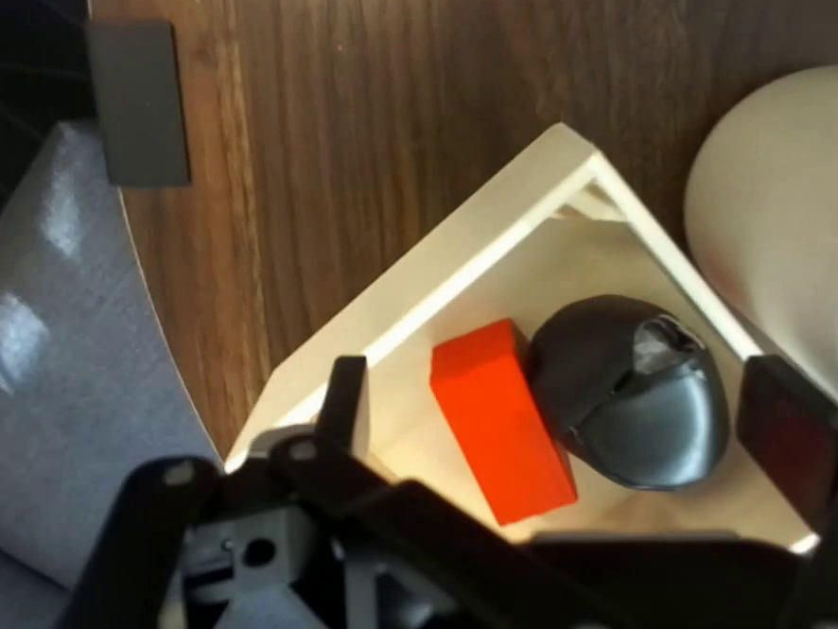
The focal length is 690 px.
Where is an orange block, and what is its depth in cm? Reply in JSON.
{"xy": [503, 421], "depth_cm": 20.7}
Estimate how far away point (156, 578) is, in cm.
8.6
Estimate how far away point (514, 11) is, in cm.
20.5
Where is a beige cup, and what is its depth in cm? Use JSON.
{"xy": [802, 193], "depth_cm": 14.8}
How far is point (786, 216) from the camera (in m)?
0.15
